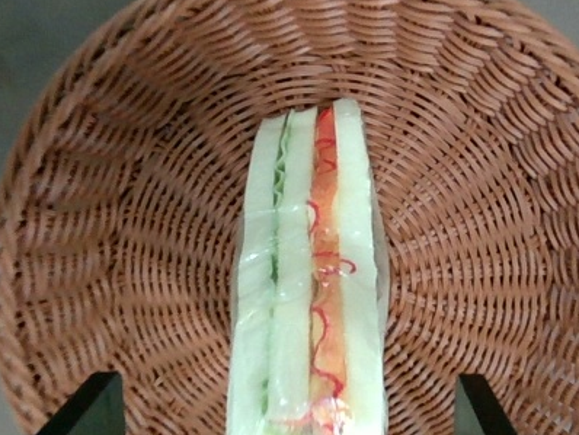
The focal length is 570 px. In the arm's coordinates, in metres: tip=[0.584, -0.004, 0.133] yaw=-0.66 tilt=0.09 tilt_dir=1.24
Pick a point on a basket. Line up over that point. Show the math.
Basket: pixel (520, 208)
Where the gripper would land: (296, 370)
Offset right in the image ≈ 0.100 m
Offset up in the image ≈ 0.038 m
Image right, in the arm's axes = (cos(yaw), sin(yaw)) = (cos(-0.66), sin(-0.66)) = (0.790, -0.613)
Image up, in the arm's axes = (-sin(yaw), cos(yaw)) = (0.613, 0.790)
Move = offset right * image right + offset up * image up = 0.100 * (0.790, -0.613) + 0.038 * (0.613, 0.790) = (0.102, -0.031) m
Goal = tip + move = (0.584, -0.004) + (0.102, -0.031) = (0.686, -0.035) m
Distance to move = sqrt(0.102^2 + (-0.031)^2) = 0.107 m
Lined up already (within 0.02 m)? 0.107 >= 0.02, so no
